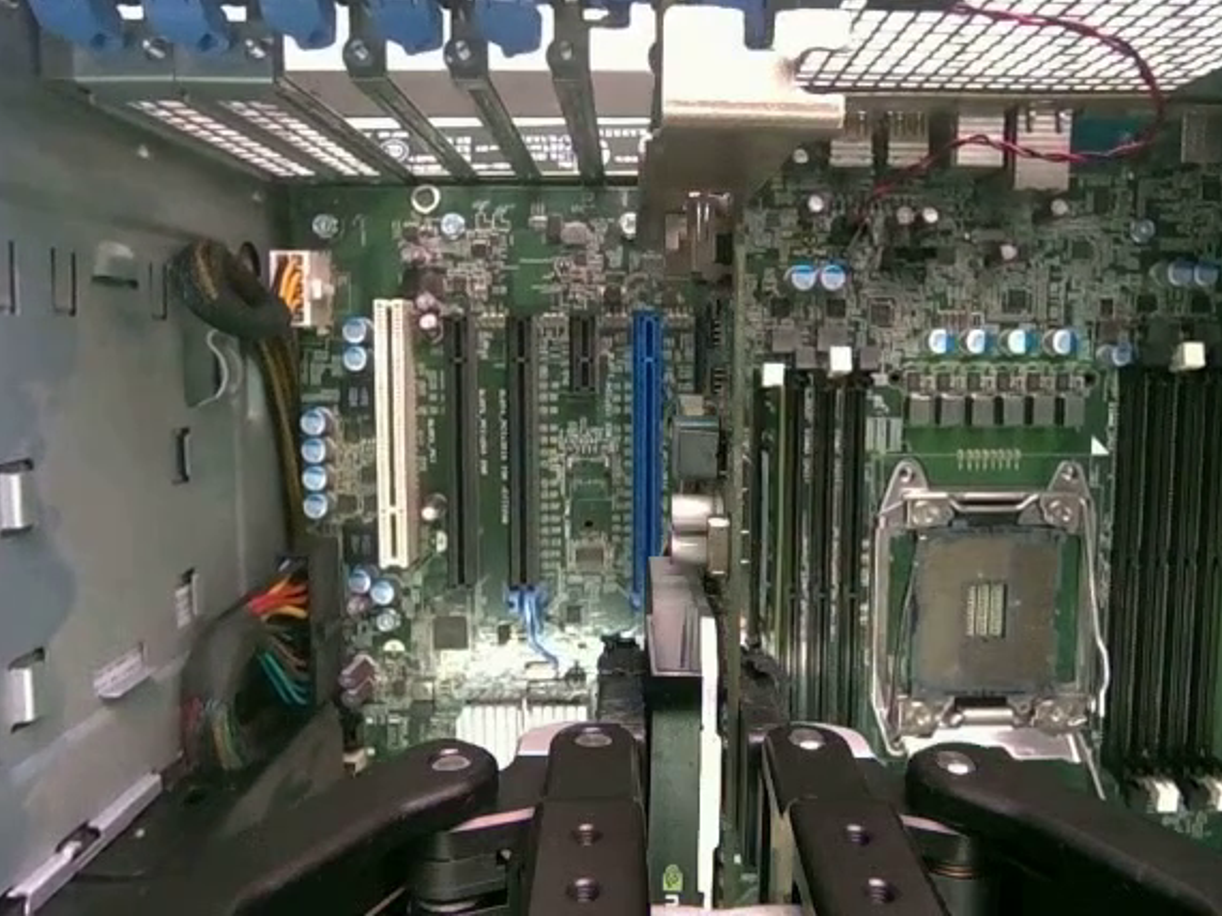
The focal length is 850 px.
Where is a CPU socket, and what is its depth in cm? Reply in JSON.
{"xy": [985, 636], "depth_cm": 28.7}
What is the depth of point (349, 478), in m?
0.280
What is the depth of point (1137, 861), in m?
0.080
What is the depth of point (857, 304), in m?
0.280
